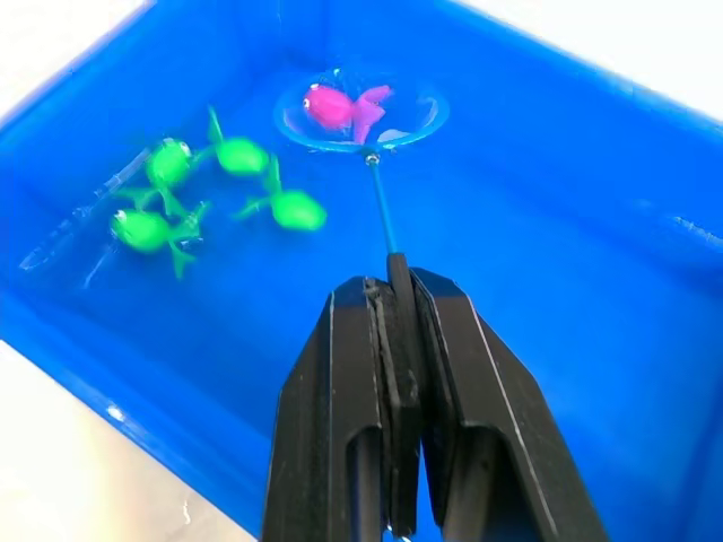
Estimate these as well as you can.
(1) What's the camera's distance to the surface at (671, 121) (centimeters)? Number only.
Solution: 17.7
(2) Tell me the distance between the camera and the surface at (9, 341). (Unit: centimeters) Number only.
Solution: 13.5
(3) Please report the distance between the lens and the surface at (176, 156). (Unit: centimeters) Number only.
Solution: 20.5
